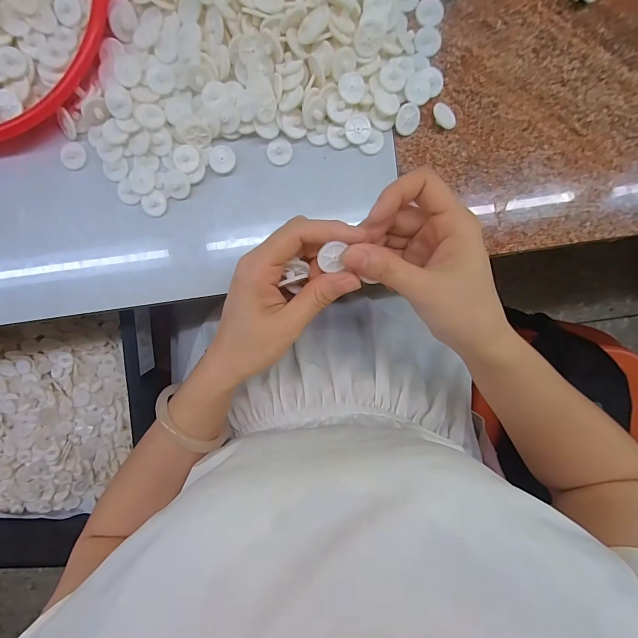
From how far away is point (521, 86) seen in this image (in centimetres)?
30.6

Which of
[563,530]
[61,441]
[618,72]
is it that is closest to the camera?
[563,530]

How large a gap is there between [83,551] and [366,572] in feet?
0.864

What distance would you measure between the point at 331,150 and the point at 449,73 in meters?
0.116

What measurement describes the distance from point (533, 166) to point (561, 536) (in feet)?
0.908

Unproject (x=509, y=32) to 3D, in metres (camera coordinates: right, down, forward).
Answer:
(0.153, -0.233, 0.302)

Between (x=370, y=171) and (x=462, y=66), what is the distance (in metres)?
0.111

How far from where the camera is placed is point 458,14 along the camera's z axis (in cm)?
29.7

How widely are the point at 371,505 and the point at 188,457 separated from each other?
159 millimetres

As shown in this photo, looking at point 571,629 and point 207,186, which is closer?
point 571,629

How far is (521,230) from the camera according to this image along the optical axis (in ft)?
1.027

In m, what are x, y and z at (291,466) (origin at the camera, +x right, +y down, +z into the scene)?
(-0.018, 0.094, 0.218)

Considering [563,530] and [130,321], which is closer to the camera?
[563,530]

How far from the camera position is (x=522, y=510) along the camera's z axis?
192mm

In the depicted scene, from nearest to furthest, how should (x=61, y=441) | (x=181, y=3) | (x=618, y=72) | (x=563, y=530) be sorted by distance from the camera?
(x=563, y=530) → (x=181, y=3) → (x=618, y=72) → (x=61, y=441)

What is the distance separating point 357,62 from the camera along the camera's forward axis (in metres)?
0.280

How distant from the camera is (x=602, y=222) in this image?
1.042 feet

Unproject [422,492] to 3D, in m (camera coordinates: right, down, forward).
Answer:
(0.056, 0.095, 0.193)

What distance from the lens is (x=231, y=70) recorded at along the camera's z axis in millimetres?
274

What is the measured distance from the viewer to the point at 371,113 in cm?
29.3

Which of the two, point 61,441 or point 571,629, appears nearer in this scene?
point 571,629

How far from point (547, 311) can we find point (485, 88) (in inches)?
38.84

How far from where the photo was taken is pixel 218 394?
0.831 feet
